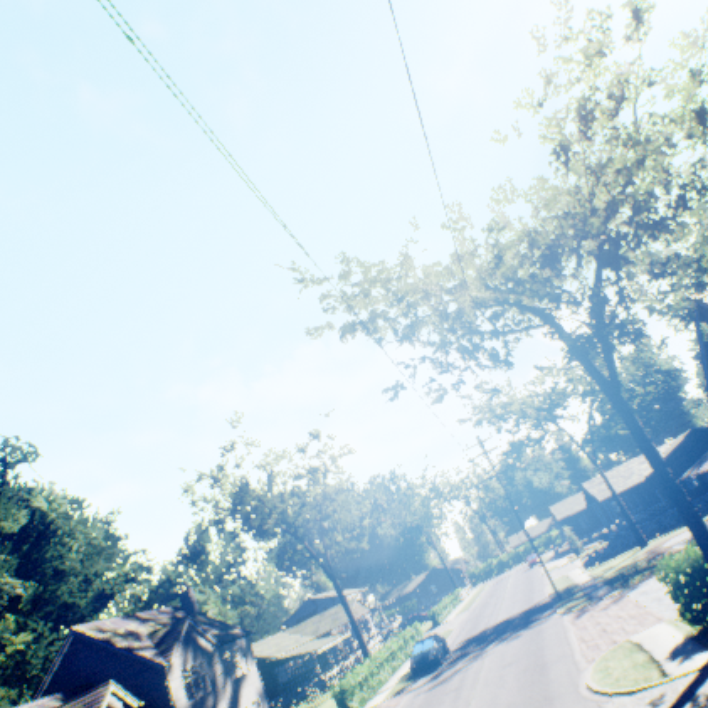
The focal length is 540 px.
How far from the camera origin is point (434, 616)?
57.6 meters

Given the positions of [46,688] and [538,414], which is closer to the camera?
[46,688]

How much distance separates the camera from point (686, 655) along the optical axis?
13334 mm

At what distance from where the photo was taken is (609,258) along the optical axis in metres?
14.6

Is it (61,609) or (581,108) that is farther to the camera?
(61,609)

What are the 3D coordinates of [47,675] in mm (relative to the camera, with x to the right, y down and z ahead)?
(-18649, 19975, 34279)

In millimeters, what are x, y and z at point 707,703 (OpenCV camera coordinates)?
(7471, 7388, 10269)

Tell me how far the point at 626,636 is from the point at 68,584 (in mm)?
60873

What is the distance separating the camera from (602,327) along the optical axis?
647 inches

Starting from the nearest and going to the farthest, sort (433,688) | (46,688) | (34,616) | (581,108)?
(581,108)
(433,688)
(46,688)
(34,616)

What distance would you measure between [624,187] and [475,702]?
18788 mm

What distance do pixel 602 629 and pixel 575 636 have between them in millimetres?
1661

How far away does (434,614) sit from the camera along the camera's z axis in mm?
57525

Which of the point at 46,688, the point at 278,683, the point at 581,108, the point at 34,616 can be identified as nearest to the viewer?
the point at 581,108

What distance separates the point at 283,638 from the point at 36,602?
89.0ft

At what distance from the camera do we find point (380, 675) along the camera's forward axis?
3446cm

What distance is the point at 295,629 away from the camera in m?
65.6

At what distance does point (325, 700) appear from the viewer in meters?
41.2

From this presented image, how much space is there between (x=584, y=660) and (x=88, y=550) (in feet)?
212

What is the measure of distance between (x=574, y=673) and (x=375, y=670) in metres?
20.9

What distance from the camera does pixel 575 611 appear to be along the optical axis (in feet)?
89.3

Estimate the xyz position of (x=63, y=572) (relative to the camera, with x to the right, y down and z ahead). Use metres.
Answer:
(-33.61, 25.90, 65.55)
